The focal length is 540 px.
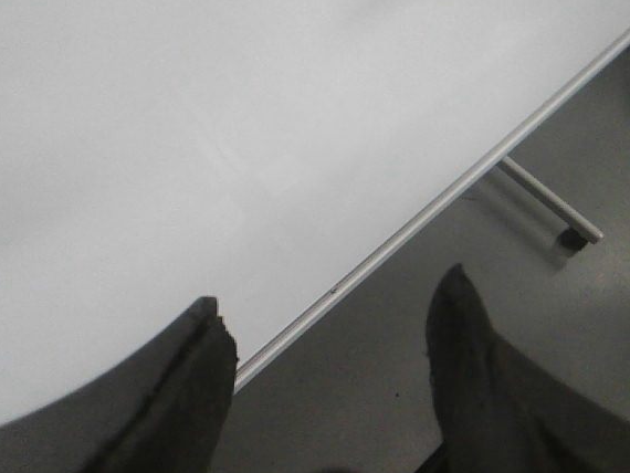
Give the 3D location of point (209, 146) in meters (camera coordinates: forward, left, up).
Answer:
(0.355, 0.069, 0.059)

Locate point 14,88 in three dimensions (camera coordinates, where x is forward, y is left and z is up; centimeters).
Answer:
(28.2, 15.4, 7.6)

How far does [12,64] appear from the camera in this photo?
0.278m

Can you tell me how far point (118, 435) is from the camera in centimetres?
7.1

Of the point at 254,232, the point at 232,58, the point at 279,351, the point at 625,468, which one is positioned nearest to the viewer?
the point at 625,468

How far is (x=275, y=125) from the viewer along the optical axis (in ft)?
1.239

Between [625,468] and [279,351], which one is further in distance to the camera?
[279,351]

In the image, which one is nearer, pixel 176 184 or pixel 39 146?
pixel 39 146

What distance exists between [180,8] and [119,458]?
296 millimetres

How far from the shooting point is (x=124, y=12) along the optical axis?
0.298 m

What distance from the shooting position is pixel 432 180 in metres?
0.492

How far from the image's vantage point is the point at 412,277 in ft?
4.057

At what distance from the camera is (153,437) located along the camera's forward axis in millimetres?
78

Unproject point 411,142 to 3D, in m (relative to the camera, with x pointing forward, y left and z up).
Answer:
(0.459, -0.083, 0.081)

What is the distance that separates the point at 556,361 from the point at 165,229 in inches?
41.54

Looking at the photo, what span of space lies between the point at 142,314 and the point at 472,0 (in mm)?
352

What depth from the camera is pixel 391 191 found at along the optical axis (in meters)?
0.467

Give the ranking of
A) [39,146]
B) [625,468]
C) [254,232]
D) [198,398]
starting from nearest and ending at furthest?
[625,468]
[198,398]
[39,146]
[254,232]

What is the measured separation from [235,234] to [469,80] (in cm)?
24.7

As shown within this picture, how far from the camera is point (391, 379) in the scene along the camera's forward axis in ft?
3.748

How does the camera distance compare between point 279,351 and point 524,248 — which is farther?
point 524,248

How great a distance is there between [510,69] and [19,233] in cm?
41.8

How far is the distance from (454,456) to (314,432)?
1.057 meters
